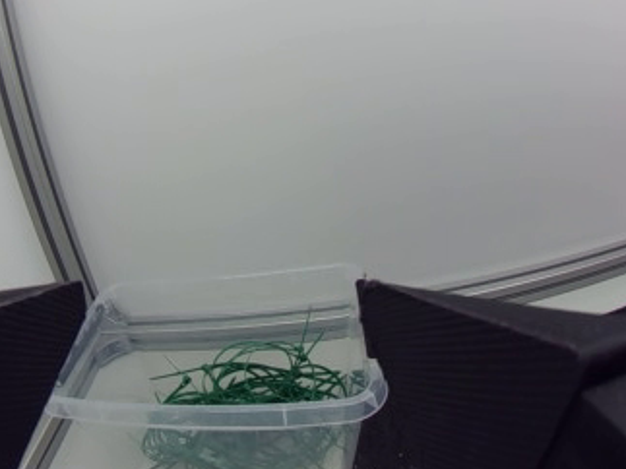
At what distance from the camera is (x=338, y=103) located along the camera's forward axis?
498 millimetres

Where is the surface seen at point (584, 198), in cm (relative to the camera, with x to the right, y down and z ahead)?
(41.9, -3.8, 58.0)

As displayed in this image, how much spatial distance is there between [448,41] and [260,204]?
30.9 cm

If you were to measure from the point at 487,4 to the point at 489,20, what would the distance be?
0.019 meters

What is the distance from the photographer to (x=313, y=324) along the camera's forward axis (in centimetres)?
49.5

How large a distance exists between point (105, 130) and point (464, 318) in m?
0.529

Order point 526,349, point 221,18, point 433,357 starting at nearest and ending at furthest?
1. point 526,349
2. point 433,357
3. point 221,18

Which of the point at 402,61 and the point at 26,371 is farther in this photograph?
the point at 402,61

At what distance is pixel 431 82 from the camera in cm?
49.1

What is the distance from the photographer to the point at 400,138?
0.523 meters

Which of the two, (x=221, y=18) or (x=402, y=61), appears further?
(x=402, y=61)

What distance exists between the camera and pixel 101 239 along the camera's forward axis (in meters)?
0.570

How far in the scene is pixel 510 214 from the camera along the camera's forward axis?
583 millimetres

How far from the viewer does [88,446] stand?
1.463 feet

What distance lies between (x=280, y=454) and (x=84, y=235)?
16.43 inches

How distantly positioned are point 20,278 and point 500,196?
0.645 metres

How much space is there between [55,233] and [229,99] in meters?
0.298

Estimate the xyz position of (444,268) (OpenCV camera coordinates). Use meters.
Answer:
(0.192, 0.052, 0.617)

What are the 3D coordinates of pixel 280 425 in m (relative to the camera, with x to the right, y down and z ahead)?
(-0.018, 0.135, 0.290)

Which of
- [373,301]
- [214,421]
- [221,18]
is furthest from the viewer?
[221,18]

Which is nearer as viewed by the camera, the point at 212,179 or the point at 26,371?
the point at 26,371

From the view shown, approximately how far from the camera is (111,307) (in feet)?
1.482

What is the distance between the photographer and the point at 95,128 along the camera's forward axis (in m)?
0.493
